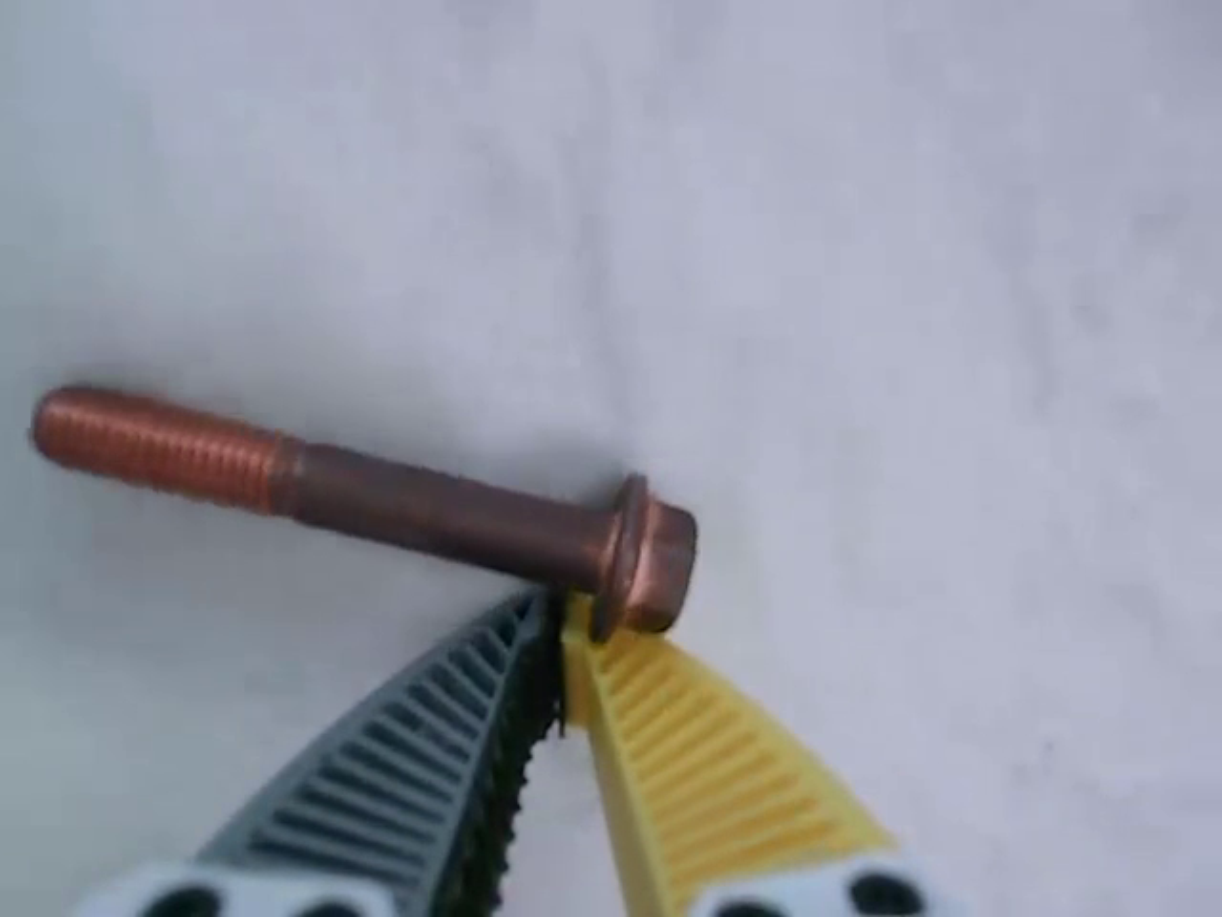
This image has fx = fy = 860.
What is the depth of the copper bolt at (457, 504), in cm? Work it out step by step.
Actual span ≈ 7.9 cm
Opposite edges: (80, 385), (690, 578)
Apparent span = √((690 - 80)² + (578 - 385)²) = 640 px
Distance from the camera = focal length × actual span / apparent span = 860 × 7.9 / 640 = 10.6 cm
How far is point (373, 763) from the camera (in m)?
0.09
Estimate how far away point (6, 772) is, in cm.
13.3
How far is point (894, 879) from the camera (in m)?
0.08
